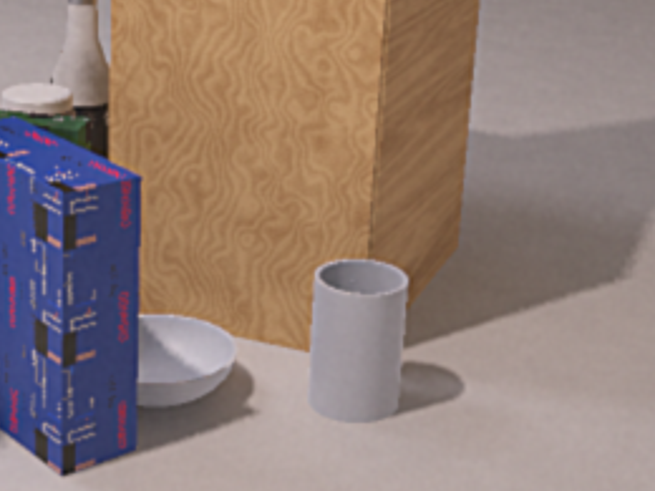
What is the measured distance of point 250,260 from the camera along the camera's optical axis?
1.198m

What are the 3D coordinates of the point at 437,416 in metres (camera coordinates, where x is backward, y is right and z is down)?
(-1.116, 0.084, 0.130)

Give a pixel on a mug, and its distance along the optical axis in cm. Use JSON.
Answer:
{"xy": [356, 341], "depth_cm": 107.4}

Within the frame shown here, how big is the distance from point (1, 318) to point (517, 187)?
2.512 ft

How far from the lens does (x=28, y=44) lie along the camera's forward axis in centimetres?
212.4

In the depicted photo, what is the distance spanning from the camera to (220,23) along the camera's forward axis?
3.729ft

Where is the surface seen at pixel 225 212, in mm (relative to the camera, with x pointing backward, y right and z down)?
(-1191, -84, -27)

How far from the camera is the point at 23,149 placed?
1.003 metres

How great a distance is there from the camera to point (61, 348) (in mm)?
967

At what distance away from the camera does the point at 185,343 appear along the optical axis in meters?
1.170

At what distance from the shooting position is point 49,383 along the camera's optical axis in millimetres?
990

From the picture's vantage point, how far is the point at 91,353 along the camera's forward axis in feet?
3.233
